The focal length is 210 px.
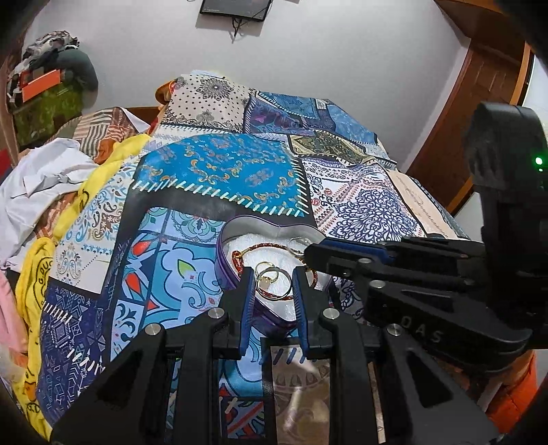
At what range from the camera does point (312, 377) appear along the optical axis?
12.0cm

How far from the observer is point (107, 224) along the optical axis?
0.180m

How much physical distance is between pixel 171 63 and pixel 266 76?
66.5 centimetres

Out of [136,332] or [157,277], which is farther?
[157,277]

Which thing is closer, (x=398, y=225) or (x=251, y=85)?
(x=398, y=225)

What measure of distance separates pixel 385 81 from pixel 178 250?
6.307 feet

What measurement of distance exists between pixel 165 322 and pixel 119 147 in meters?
0.469

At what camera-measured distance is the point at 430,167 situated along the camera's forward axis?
1.655 metres

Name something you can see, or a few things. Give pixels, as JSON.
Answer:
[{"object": "red-and-gold braided cord bracelet", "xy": [271, 245]}]

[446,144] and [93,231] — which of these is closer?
[93,231]

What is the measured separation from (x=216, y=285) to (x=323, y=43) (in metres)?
1.609

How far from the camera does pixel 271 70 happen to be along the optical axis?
1.177 meters

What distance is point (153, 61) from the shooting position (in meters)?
0.909

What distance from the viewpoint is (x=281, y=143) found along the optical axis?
0.442 m

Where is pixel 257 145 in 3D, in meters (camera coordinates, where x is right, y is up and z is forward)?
(-0.034, 0.145, 0.388)

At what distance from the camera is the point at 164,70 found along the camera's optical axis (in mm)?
985

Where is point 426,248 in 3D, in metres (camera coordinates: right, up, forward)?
(0.102, -0.019, 0.114)

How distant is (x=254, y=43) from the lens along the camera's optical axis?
1003 millimetres
